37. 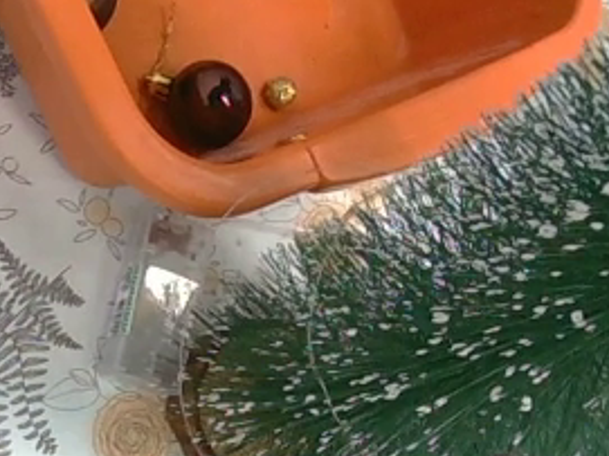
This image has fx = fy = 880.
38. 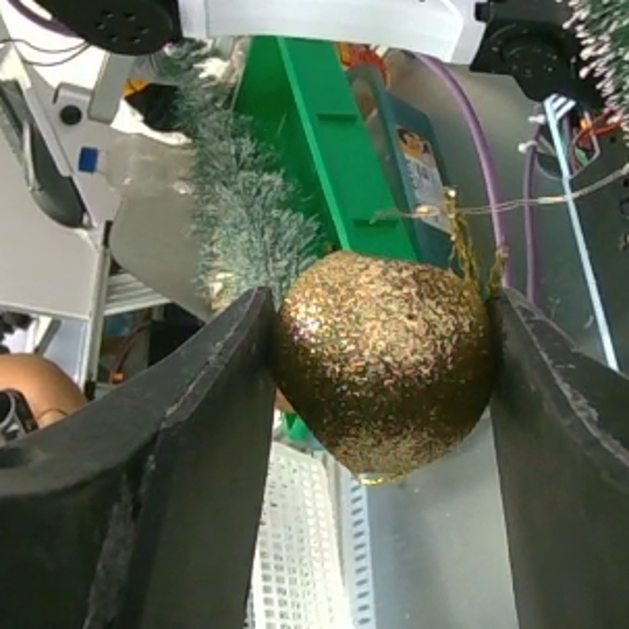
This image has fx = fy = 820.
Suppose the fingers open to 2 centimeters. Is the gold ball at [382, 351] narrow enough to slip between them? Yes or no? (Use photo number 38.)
no

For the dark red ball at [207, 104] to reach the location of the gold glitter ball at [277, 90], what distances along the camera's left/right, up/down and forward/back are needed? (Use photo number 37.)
right 3.2 centimeters, then up 2.1 centimeters, then forward 4.9 centimeters

